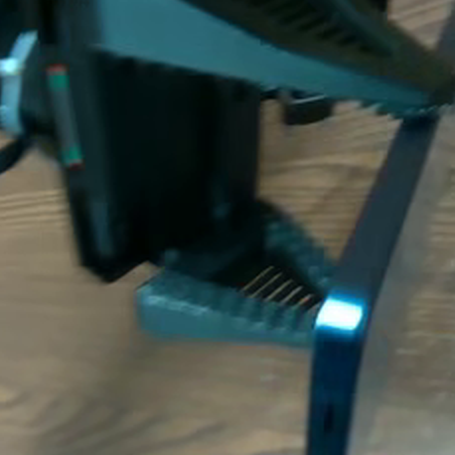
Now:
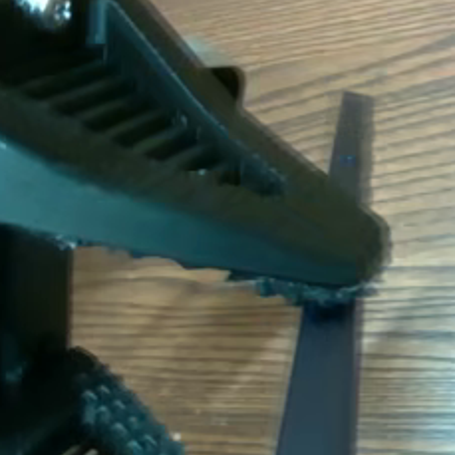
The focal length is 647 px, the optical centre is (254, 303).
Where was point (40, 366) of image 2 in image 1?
[239, 209]
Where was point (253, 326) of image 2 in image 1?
hidden
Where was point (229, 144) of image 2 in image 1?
[363, 28]
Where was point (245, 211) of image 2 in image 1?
[372, 68]
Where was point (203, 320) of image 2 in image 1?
[363, 199]
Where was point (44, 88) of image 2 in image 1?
[257, 4]
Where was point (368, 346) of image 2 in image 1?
out of view
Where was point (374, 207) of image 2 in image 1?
out of view
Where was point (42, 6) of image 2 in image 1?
out of view
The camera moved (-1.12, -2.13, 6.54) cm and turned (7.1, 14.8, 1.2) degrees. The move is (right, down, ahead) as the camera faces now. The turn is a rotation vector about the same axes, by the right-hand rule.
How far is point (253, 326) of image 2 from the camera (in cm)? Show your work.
In image 1: hidden, so can't triangulate
Depth by eye ≈ 30.0 cm
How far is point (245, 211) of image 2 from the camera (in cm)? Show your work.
In image 1: (372, 68)
Lens distortion: small
Corrected for the turn = (372, 68) rotated by (-7.1, -14.8, -1.2) degrees = (198, 157)
Parallax in y = 157 − 211 = -54 px
Pixels from centre = 157 − 303 = -146 px
Depth = (focal length × move down − pixels from centre × move ahead) ÷ parallax = (647 × (-2.13) − (-146) × 6.54) ÷ (-54) = (-1378.11 − (-954.84)) ÷ (-54) = -423.27 ÷ (-54) = 7.8 cm
